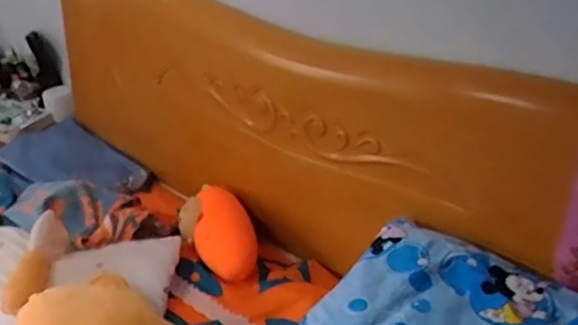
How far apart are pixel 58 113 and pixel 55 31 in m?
0.382

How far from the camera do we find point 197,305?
4.433 feet

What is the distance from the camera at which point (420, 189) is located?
1.269m

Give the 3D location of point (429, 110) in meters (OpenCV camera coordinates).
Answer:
(0.285, -0.104, 1.200)

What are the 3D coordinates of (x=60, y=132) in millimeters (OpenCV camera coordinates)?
(-728, -97, 1887)

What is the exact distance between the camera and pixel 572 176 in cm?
110.1

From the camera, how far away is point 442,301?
1010 mm

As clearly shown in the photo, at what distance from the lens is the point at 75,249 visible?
1.412m

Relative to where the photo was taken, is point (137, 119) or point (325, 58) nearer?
point (325, 58)

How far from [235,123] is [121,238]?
410mm

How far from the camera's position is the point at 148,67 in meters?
1.674

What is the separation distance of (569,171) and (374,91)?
1.351 ft

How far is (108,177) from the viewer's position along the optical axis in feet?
5.842

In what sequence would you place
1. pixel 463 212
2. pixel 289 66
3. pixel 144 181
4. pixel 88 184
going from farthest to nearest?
pixel 144 181 → pixel 88 184 → pixel 289 66 → pixel 463 212

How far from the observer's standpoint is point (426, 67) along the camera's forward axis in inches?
47.36

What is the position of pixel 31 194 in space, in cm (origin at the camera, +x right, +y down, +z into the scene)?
(-68.3, 8.5, 156.8)

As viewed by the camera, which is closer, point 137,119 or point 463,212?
point 463,212

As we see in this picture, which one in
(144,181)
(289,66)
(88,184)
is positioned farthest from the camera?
(144,181)

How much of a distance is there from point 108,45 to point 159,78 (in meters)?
0.229

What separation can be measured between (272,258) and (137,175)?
549 millimetres

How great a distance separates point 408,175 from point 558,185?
0.958 feet

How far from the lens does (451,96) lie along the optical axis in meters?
1.176

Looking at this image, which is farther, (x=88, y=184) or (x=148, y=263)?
(x=88, y=184)
